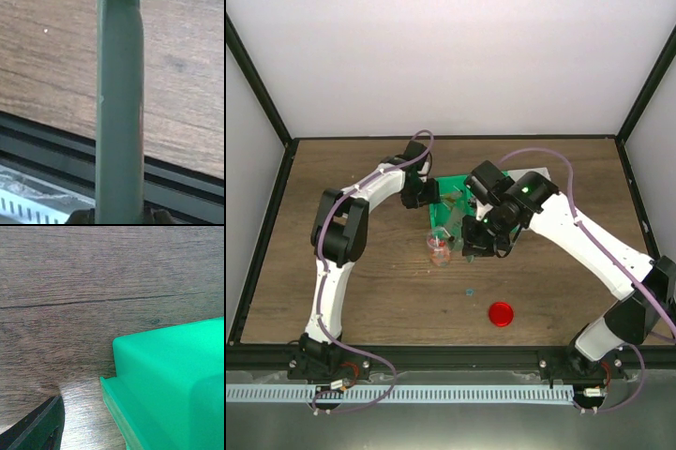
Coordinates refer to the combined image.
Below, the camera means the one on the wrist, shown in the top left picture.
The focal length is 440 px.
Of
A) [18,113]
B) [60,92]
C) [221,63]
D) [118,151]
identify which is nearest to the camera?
[118,151]

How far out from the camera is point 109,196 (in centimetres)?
8.3

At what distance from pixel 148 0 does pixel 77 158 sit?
165 mm

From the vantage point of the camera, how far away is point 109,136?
8.4 centimetres

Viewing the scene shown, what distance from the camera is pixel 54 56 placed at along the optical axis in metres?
0.358

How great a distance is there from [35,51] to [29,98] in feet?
0.161

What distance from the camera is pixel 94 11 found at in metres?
0.322

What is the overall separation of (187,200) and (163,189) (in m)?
0.021

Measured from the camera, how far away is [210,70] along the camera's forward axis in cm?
30.3

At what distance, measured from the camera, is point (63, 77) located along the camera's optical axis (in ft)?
1.194

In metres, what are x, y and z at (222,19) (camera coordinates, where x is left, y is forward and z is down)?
(-0.072, 0.282, -0.060)

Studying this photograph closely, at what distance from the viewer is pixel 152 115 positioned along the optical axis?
0.342 m

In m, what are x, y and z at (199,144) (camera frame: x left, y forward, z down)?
(-0.067, 0.336, 0.024)

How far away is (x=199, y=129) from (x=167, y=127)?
0.085 feet

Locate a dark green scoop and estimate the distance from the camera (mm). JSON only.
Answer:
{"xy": [121, 79], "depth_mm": 85}

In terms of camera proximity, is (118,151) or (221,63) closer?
(118,151)

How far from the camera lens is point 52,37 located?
1.149 feet

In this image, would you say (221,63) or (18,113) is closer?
(221,63)
